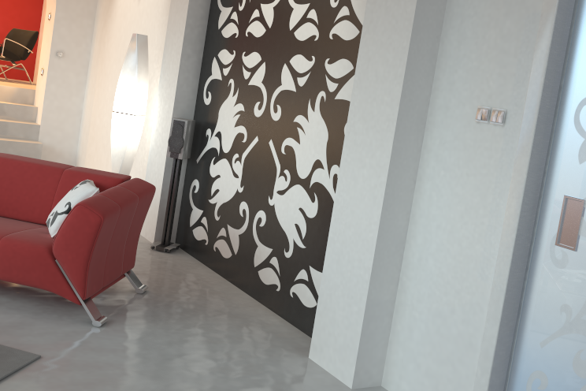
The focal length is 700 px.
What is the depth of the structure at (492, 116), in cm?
325.4
